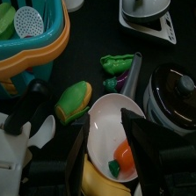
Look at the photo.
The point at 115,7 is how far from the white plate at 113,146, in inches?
About 12.8 in.

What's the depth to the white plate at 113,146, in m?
About 0.235 m.

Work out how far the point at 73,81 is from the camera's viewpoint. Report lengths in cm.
About 28.6 cm.

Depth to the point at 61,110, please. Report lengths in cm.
About 22.7 cm.

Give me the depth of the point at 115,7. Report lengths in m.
About 0.414 m.

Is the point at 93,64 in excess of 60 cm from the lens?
No.

